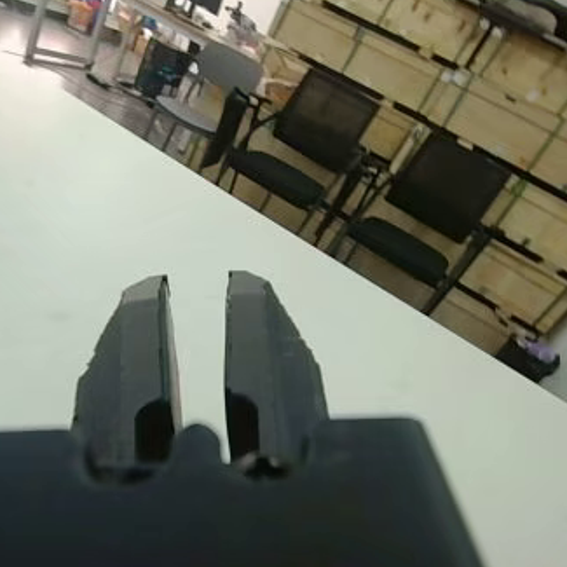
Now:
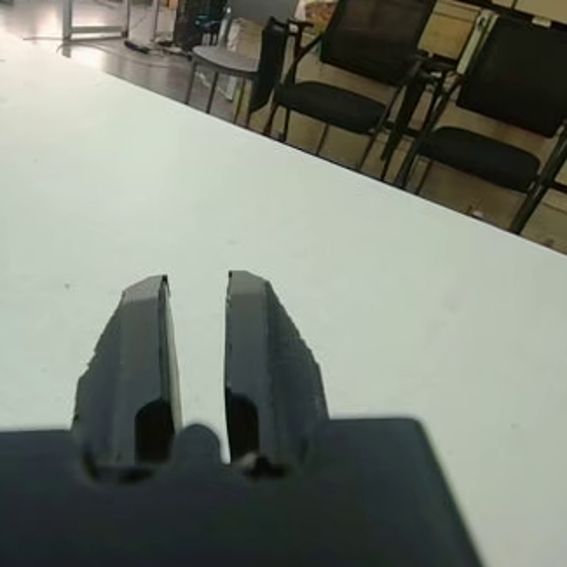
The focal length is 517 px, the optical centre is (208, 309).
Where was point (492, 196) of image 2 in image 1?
[406, 285]
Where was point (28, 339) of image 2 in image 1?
[26, 366]
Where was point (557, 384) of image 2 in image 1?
[487, 473]
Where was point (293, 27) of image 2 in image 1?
[254, 99]
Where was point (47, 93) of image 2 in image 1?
[37, 116]
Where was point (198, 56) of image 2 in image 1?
[160, 105]
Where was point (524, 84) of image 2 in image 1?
[444, 193]
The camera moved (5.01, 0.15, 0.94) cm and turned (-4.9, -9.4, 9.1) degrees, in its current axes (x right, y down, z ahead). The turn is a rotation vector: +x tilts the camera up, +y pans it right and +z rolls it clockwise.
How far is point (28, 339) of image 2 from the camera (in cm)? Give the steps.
Match in image 1: (26, 366)
Lens distortion: small
Without the rotation = (26, 366) rotated by (4.9, 9.4, -9.1) degrees = (125, 340)
Parallax in x = 125 − 28 = 97 px
Pixels from centre = 125 − 208 = -83 px
Depth = (focal length × move right − pixels from centre × move ahead) ÷ parallax = (517 × 5.01 − (-83) × 0.94) ÷ 97 = (2590.17 − (-78.02)) ÷ 97 = 2668.19 ÷ 97 = 27.5 cm
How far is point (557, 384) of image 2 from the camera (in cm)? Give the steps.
Match in image 1: (487, 473)
Lens distortion: small
Without the rotation = (487, 473) rotated by (4.9, 9.4, -9.1) degrees = (623, 384)
Parallax in x = 623 − 557 = 66 px
Pixels from centre = 623 − 208 = 415 px
Depth = (focal length × move right − pixels from centre × move ahead) ÷ parallax = (517 × 5.01 − 415 × 0.94) ÷ 66 = (2590.17 − 390.1) ÷ 66 = 2200.07 ÷ 66 = 33.3 cm
